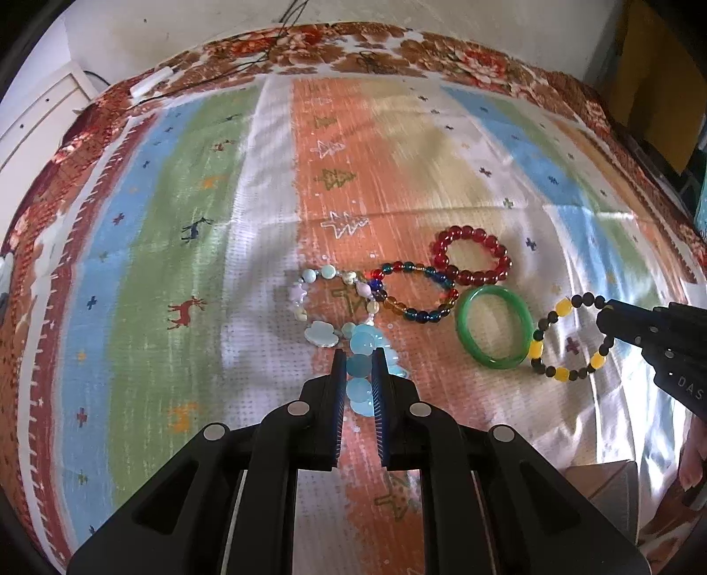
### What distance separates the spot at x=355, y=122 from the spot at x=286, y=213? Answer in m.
0.199

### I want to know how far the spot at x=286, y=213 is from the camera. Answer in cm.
24.0

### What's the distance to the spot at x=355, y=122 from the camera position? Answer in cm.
33.0

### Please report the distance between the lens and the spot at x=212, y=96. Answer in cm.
38.3

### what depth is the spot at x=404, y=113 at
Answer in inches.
14.0

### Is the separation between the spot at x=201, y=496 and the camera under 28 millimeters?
No.

